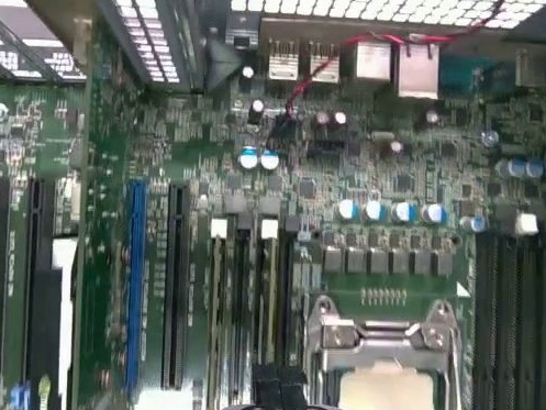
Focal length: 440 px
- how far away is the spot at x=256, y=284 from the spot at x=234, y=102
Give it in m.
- 0.08 metres.
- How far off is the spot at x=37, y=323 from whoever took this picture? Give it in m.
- 0.12 metres.
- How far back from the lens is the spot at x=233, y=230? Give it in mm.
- 194 millimetres.
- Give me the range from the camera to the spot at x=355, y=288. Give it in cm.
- 20 centimetres.
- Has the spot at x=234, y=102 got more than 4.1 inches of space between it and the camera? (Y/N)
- Y.
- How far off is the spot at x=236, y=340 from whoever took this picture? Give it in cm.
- 19 centimetres.
